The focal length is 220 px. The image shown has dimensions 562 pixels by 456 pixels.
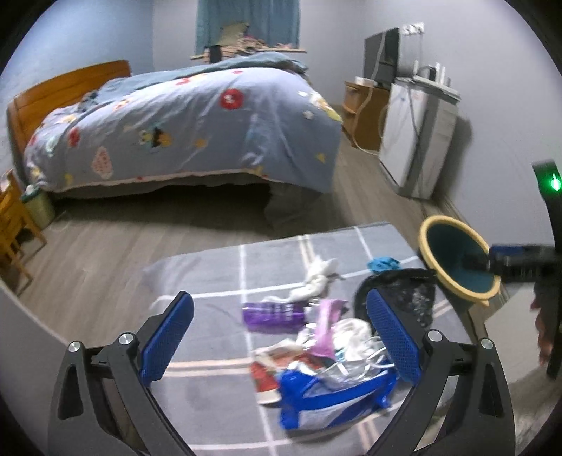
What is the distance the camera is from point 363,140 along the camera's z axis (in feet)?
4.723

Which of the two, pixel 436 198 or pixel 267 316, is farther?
pixel 436 198

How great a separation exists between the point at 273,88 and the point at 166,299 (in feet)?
2.060

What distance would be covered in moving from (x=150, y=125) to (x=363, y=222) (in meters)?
0.908

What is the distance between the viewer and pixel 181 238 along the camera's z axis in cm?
74.2

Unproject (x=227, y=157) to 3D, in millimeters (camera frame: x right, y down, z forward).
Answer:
(-174, -241, 656)

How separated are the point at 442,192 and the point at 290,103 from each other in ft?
3.130

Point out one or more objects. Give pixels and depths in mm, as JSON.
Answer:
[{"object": "wooden cabinet", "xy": [366, 110], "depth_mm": 1277}, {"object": "black plastic bag", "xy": [400, 295], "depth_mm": 291}, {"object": "blue patterned quilt", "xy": [186, 129], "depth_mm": 615}, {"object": "turquoise scrap", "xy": [383, 264], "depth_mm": 333}, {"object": "grey checked mat", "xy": [211, 274], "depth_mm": 364}, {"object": "white appliance", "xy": [418, 136], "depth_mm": 786}]

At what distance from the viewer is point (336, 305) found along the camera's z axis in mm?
302

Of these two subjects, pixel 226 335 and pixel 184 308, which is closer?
pixel 184 308

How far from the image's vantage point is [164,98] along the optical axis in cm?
57.4

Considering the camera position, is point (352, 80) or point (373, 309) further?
point (352, 80)

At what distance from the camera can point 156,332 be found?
71 millimetres

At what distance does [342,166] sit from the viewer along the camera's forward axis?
1.220 meters

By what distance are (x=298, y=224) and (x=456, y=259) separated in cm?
57.1

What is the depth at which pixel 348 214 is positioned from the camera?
0.874m

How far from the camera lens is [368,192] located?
1.012 meters

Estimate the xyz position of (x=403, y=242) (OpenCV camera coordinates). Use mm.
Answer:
(269, 24, 425)
